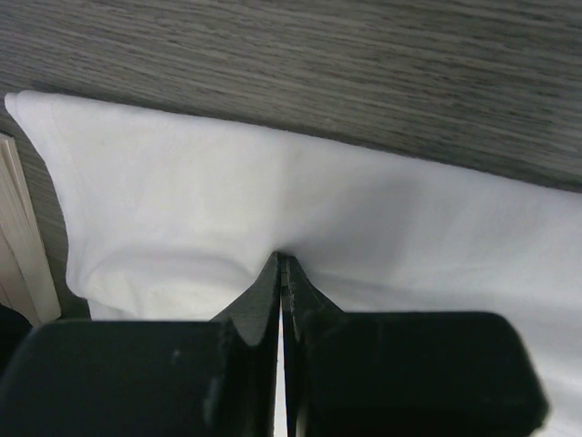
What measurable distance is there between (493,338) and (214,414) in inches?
1.05

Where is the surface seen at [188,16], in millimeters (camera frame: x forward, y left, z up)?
(122, 36, 70)

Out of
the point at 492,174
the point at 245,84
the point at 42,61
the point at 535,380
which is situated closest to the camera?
the point at 535,380

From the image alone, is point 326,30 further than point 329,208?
No

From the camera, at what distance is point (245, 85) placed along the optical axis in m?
0.12

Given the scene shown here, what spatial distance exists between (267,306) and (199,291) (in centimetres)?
8.9

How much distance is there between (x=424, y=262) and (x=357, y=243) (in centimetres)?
2.4

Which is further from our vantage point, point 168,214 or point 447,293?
point 168,214

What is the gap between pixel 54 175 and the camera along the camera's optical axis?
181 mm

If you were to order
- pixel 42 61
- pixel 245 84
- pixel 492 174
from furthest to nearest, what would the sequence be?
pixel 42 61 > pixel 245 84 > pixel 492 174

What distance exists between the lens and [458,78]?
97mm

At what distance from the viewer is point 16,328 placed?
21.0 centimetres

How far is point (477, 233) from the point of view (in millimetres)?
112

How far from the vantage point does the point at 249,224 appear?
0.487 feet

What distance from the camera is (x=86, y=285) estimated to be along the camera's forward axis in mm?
201

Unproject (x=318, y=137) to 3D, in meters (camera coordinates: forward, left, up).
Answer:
(0.122, -0.009, 0.028)

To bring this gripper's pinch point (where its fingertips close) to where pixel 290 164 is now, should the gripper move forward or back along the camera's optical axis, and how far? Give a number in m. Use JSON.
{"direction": "back", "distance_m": 0.020}

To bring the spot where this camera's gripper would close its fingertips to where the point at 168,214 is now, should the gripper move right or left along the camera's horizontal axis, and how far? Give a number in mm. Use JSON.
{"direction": "left", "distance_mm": 53}

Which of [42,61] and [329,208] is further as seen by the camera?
[42,61]

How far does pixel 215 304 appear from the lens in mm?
171

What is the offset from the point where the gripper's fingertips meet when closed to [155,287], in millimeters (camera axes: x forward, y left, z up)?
(31, 66, -16)

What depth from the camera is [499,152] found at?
10.0 centimetres

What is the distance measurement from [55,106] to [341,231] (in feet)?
0.46

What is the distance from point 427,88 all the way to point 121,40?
0.12m

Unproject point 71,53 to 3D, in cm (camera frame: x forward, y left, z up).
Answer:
(15.2, 9.5, 7.2)

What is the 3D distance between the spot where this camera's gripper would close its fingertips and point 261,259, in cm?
1.1
